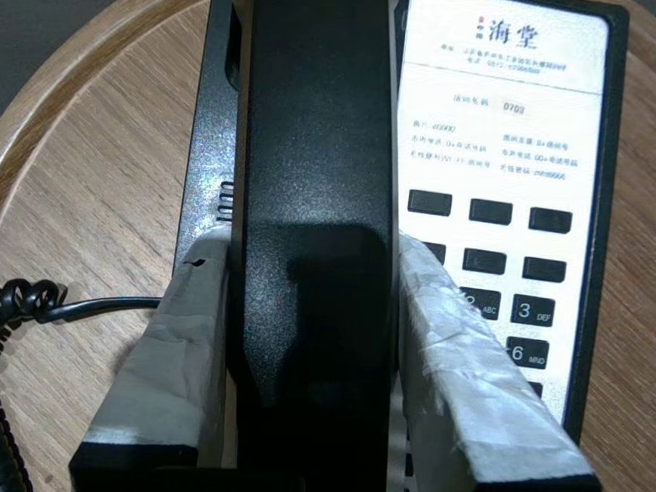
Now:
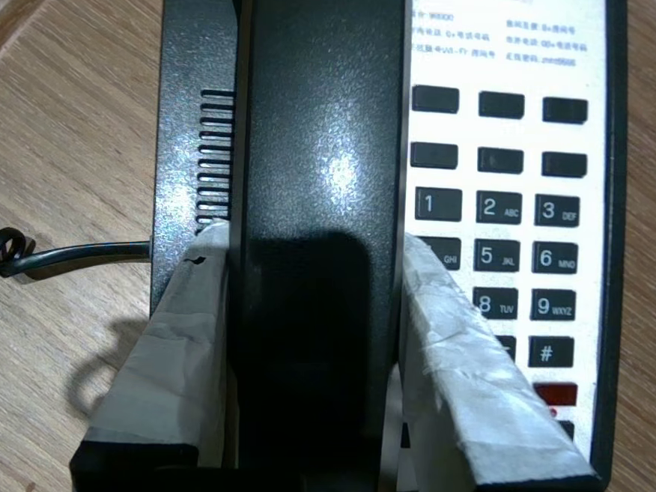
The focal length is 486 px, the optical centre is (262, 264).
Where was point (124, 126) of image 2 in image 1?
[169, 174]
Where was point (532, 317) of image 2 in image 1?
hidden
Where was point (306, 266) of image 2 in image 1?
moved
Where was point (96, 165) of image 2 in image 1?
[140, 206]
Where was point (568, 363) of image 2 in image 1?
hidden
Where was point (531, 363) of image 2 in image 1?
hidden
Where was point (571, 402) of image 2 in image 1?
hidden
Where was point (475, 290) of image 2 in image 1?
hidden
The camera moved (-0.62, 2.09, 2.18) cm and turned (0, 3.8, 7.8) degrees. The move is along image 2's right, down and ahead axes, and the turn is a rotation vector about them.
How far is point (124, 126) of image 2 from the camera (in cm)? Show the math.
Match in image 1: (169, 174)
Lens distortion: small
With the camera's turn undone = (169, 174) rotated by (0, -3.8, -7.8) degrees = (124, 188)
Disparity in y = 188 - 126 = 62 px
Pixels from centre = 188 - 264 = -76 px
Depth = (focal length * move down - pixels from centre * move ahead) / disparity = (486 * 2.09 - (-76) * 2.18) / 62 = (1015.74 - (-165.68)) / 62 = 1181.42 / 62 = 19.1 cm
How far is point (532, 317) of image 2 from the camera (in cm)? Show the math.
Match in image 1: hidden, so can't triangulate
Estimated depth ≈ 15.5 cm
